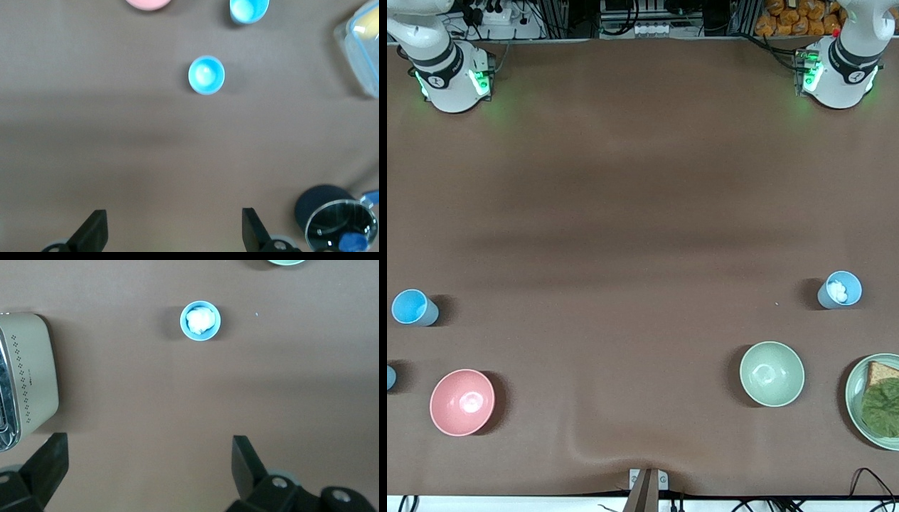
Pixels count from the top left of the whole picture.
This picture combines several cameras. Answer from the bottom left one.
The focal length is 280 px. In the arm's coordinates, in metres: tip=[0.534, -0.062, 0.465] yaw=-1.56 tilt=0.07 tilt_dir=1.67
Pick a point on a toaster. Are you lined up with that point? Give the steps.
Toaster: at (0, 381)
Where the gripper would land: (178, 352)
Offset right in the picture ≈ -0.306 m
Offset up in the picture ≈ -0.024 m
Picture right, in the arm's axes = (cos(yaw), sin(yaw)) = (cos(-1.56), sin(-1.56)) = (0.011, -1.000)
Picture up, in the arm's axes = (-sin(yaw), cos(yaw)) = (1.000, 0.011)
Move = offset right × picture right + offset up × picture up = -0.306 × (0.011, -1.000) + (-0.024) × (1.000, 0.011) = (-0.027, 0.306) m
Goal = tip + move = (0.534, -0.062) + (-0.027, 0.306) = (0.507, 0.244) m
Length of the move = √((-0.027)² + 0.306²) = 0.307 m
Lined up (within 0.02 m)? 0.307 ≥ 0.02, so no
